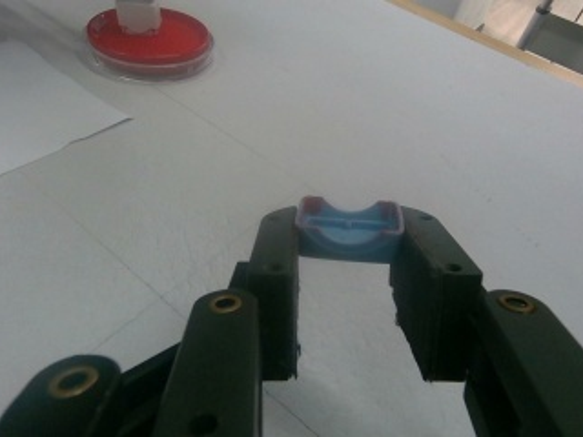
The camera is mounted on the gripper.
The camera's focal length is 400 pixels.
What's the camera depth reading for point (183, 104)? 24 centimetres
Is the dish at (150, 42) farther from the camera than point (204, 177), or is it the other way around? the dish at (150, 42)
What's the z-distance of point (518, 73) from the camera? 35 centimetres
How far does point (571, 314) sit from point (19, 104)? 29 centimetres
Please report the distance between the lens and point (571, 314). 17 centimetres
